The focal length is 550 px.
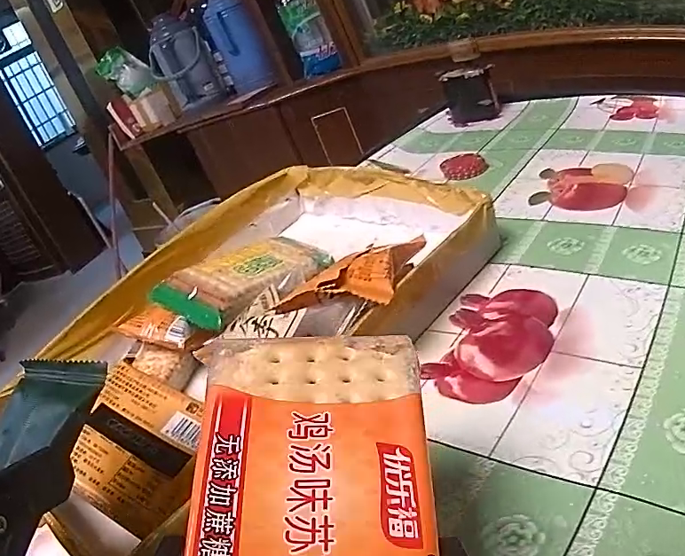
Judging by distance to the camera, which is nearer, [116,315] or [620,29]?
[116,315]

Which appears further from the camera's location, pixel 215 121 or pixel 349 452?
pixel 215 121

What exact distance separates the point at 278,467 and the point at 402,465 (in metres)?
0.03

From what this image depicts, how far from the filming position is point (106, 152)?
218.8cm

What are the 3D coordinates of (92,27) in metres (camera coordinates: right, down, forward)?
(-0.927, -1.038, 1.832)

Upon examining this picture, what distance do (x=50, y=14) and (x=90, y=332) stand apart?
211.6 cm

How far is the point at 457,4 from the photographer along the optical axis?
1.22 m

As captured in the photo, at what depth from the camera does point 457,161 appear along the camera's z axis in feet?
1.52

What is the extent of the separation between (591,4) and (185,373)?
3.987 ft

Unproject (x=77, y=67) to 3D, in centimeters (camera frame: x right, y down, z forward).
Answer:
(-103.3, -91.8, 193.8)

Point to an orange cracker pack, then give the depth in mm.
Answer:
(311, 525), 102 mm

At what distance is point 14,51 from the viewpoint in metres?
4.11

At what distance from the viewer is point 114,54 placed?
180.9cm

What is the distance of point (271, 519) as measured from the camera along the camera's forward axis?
103 mm

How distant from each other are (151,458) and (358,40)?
141.5 cm

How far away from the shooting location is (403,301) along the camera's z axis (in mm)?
264

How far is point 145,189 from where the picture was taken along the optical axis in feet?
7.24
